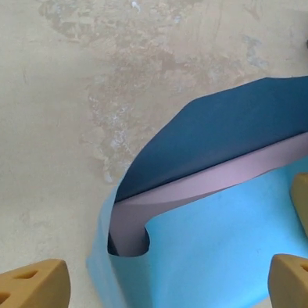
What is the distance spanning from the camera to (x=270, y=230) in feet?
0.504

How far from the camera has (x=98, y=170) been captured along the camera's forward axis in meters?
0.310

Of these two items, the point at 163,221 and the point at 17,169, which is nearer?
the point at 163,221

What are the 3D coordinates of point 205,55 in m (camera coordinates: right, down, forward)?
(0.069, -0.131, 0.408)

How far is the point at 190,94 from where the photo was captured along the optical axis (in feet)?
1.233

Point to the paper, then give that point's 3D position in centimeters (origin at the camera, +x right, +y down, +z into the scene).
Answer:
(214,264), at (2.9, 5.2, 14.1)

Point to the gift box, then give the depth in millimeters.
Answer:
(222, 178), 162 millimeters

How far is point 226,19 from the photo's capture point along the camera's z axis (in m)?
0.448

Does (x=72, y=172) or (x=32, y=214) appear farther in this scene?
(x=72, y=172)

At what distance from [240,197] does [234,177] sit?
1.2 cm

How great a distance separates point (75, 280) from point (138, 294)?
0.507ft

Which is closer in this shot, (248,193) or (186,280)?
(186,280)

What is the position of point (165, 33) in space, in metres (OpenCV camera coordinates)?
(0.015, -0.161, 0.409)

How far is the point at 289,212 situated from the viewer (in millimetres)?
160

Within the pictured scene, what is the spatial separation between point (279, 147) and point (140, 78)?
0.229m

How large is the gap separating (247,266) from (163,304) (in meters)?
0.044

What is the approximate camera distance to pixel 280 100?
144 mm

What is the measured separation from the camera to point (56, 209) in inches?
11.24

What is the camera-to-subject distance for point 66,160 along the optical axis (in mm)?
307
